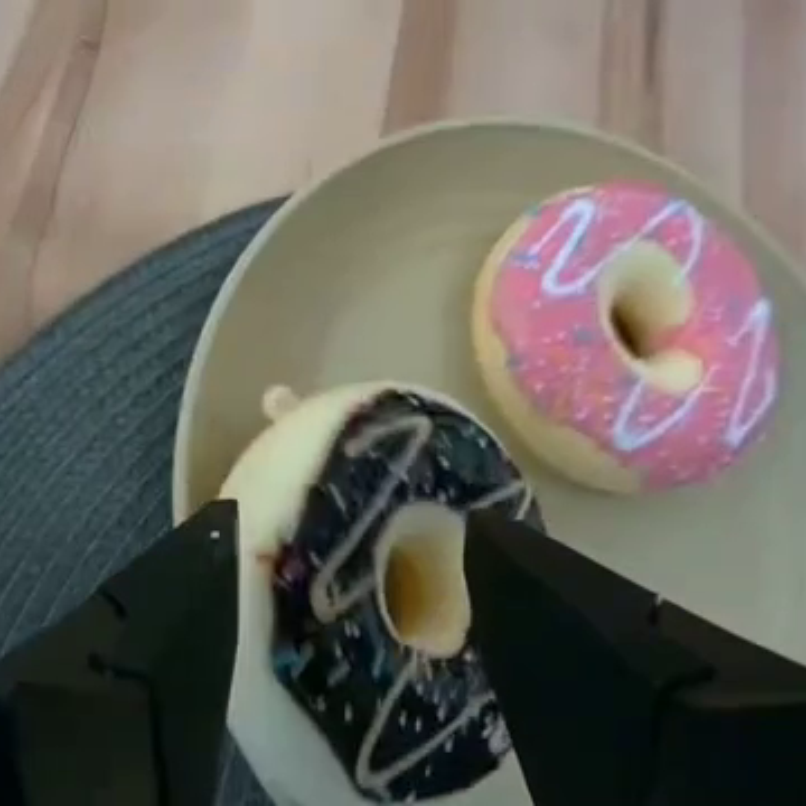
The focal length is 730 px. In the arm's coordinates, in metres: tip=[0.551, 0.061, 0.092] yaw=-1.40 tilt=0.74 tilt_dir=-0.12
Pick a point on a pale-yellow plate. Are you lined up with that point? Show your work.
Pale-yellow plate: pixel (314, 292)
Going straight down, the gripper lands at: (336, 552)
Gap right in the picture ≈ 0.004 m
Gap up in the picture ≈ 0.066 m
Picture right, in the arm's axes = (cos(yaw), sin(yaw)) = (cos(-1.40), sin(-1.40)) = (0.170, -0.985)
Picture up, in the arm's axes = (-sin(yaw), cos(yaw)) = (0.985, 0.170)
Move = gap right × picture right + gap up × picture up = 0.004 × (0.170, -0.985) + 0.066 × (0.985, 0.170) = (0.066, 0.007) m
Goal = tip + move = (0.551, 0.061) + (0.066, 0.007) = (0.617, 0.068) m
Distance to move = √(0.066² + 0.007²) = 0.066 m
Lined up (within 0.02 m)? 0.066 ≥ 0.02, so no
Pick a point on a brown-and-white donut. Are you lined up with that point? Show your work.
Brown-and-white donut: pixel (392, 594)
Going straight down, the gripper lands at: (336, 552)
Gap right in the picture ≈ 0.015 m
Gap up in the picture ≈ -0.006 m
Picture right, in the arm's axes = (cos(yaw), sin(yaw)) = (cos(-1.40), sin(-1.40)) = (0.170, -0.985)
Picture up, in the arm's axes = (-sin(yaw), cos(yaw)) = (0.985, 0.170)
Move = gap right × picture right + gap up × picture up = 0.015 × (0.170, -0.985) + (-0.006) × (0.985, 0.170) = (-0.003, -0.016) m
Goal = tip + move = (0.551, 0.061) + (-0.003, -0.016) = (0.548, 0.045) m
Distance to move = √((-0.003)² + (-0.016)²) = 0.016 m
Lined up (within 0.02 m)? 0.016 < 0.02, so yes
